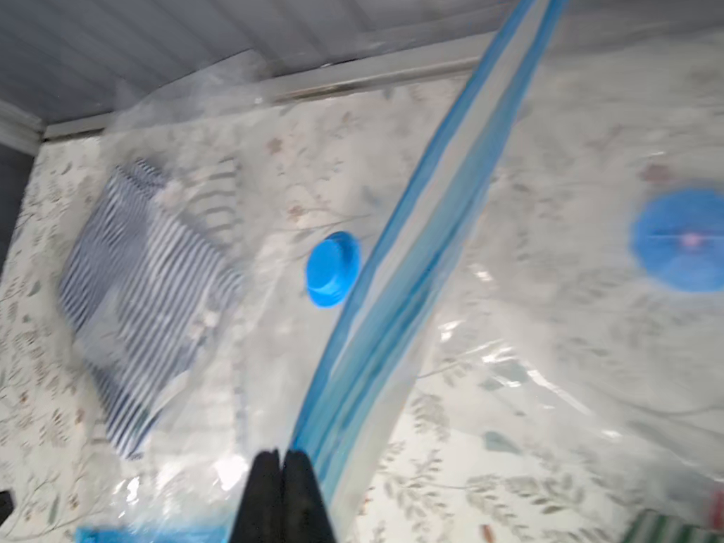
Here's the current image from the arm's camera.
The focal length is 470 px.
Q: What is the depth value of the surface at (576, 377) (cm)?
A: 30.9 cm
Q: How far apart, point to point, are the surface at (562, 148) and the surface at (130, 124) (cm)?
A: 50.7 cm
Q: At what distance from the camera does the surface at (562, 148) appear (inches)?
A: 13.1 in
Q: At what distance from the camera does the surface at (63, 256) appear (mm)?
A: 590 mm
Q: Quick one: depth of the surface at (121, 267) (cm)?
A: 51.8 cm
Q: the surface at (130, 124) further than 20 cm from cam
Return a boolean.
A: True
